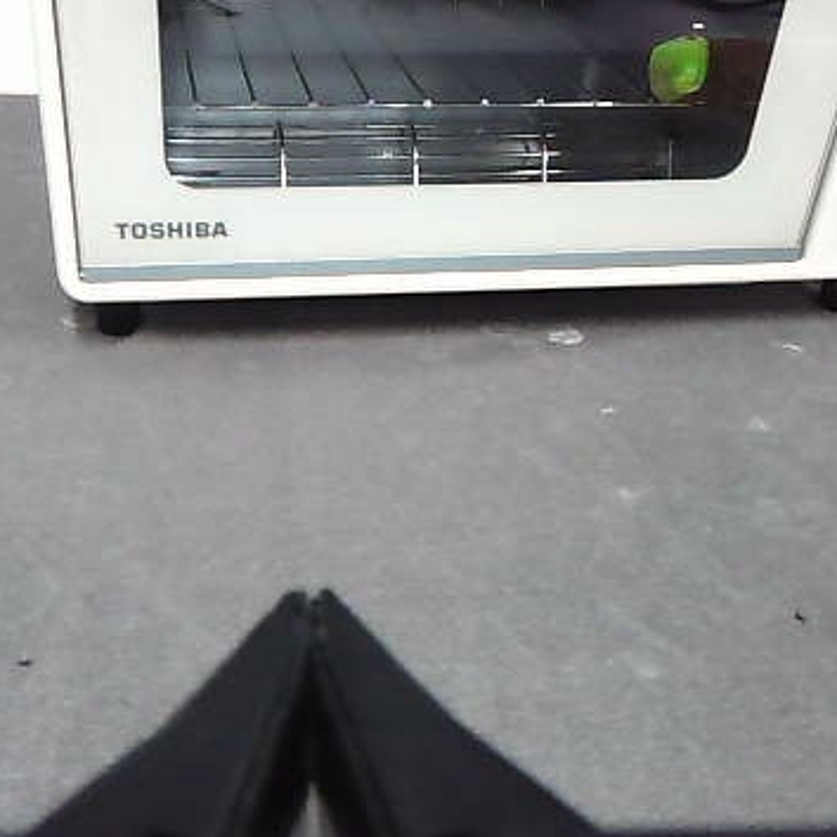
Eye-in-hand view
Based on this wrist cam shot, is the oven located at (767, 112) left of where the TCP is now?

No

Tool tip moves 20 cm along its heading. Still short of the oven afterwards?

Yes

